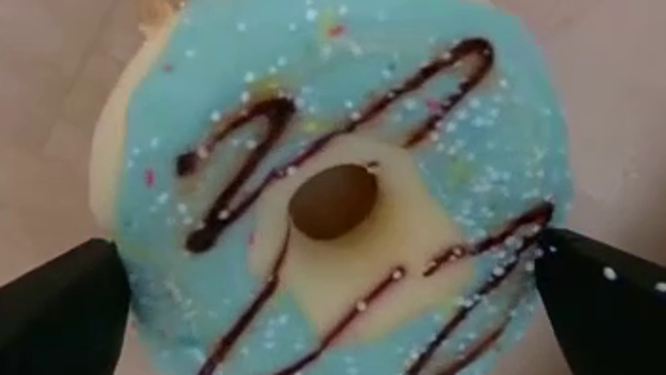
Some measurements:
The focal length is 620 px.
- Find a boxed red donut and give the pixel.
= No boxed red donut in view.
